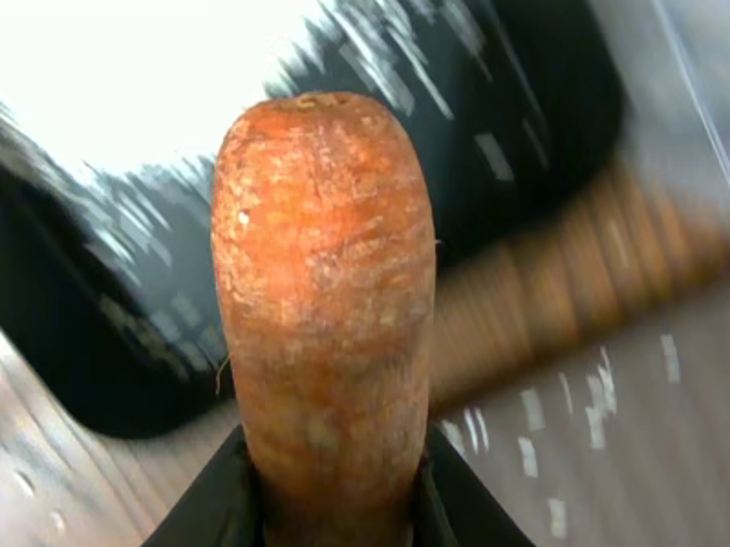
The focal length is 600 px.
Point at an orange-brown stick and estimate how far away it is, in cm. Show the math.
Location: (321, 200)
Endpoints: (227, 333), (421, 333)
Apparent size = 421 - 227 = 194 px
Real size ≈ 2.3 cm
Depth = focal length × real size / apparent size = 600 × 2.3 / 194 = 7.1 cm
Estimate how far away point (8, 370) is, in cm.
21.7
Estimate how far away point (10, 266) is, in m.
0.185
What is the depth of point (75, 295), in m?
0.204
